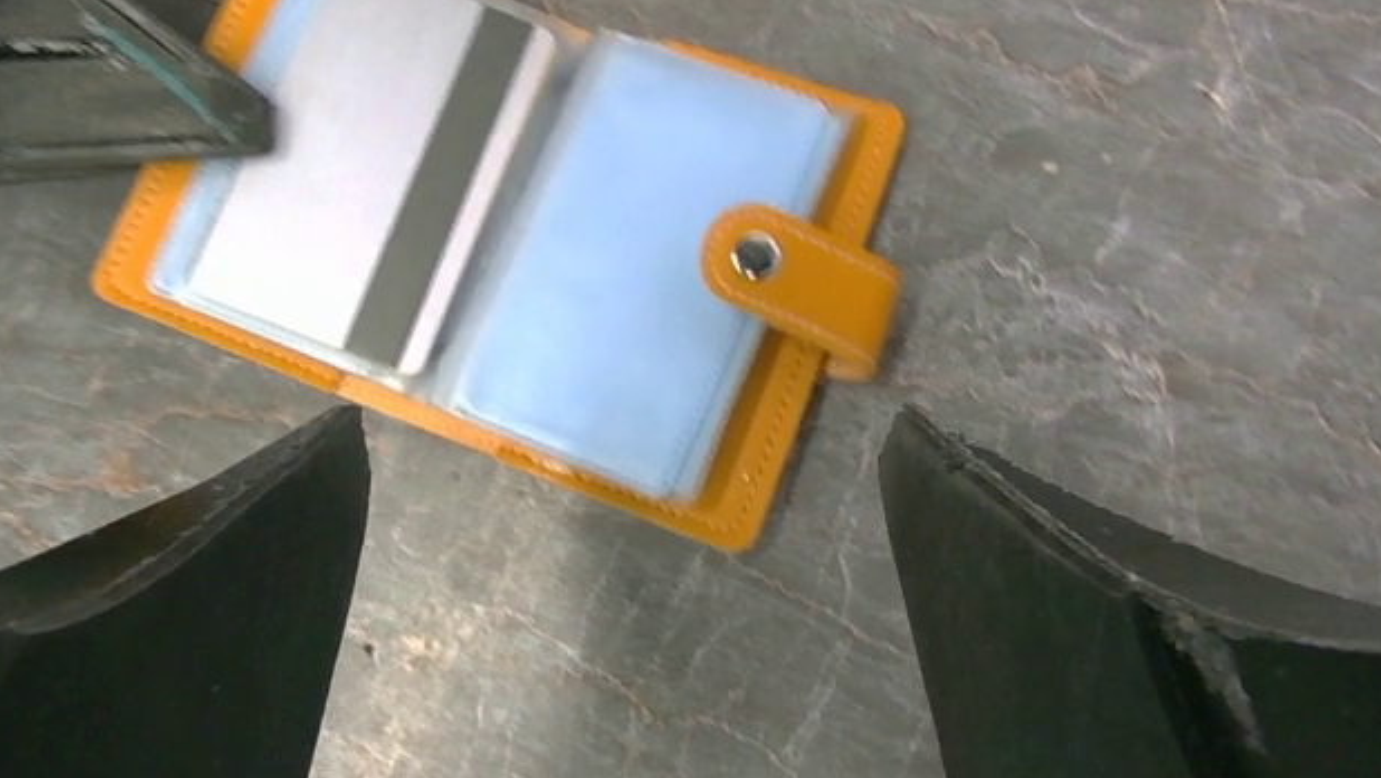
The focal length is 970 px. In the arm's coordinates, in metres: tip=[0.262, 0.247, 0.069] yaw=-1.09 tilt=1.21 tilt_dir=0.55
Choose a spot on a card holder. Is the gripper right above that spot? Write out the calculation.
Card holder: pixel (635, 345)
Where the gripper would land: (669, 473)
Error right in the image ~ -0.006 m
Error up in the image ~ 0.027 m
Image right, in the arm's axes = (cos(yaw), sin(yaw)) = (cos(-1.09), sin(-1.09)) = (0.462, -0.887)
Image up, in the arm's axes = (-sin(yaw), cos(yaw)) = (0.887, 0.462)
Move = error right * image right + error up * image up = -0.006 * (0.462, -0.887) + 0.027 * (0.887, 0.462) = (0.021, 0.018) m
New position = tip + move = (0.262, 0.247) + (0.021, 0.018) = (0.283, 0.265) m
Distance to move = sqrt(0.021**2 + 0.018**2) = 0.028 m
Lined up (within 0.02 m)? 0.028 >= 0.02, so no
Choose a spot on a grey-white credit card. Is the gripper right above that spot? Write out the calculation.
Grey-white credit card: pixel (398, 65)
Where the gripper would land: (669, 473)
Error right in the image ~ -0.059 m
Error up in the image ~ 0.090 m
Image right, in the arm's axes = (cos(yaw), sin(yaw)) = (cos(-1.09), sin(-1.09)) = (0.462, -0.887)
Image up, in the arm's axes = (-sin(yaw), cos(yaw)) = (0.887, 0.462)
Move = error right * image right + error up * image up = -0.059 * (0.462, -0.887) + 0.090 * (0.887, 0.462) = (0.053, 0.094) m
New position = tip + move = (0.262, 0.247) + (0.053, 0.094) = (0.315, 0.341) m
Distance to move = sqrt(0.053**2 + 0.094**2) = 0.108 m
Lined up (within 0.02 m)? 0.108 >= 0.02, so no
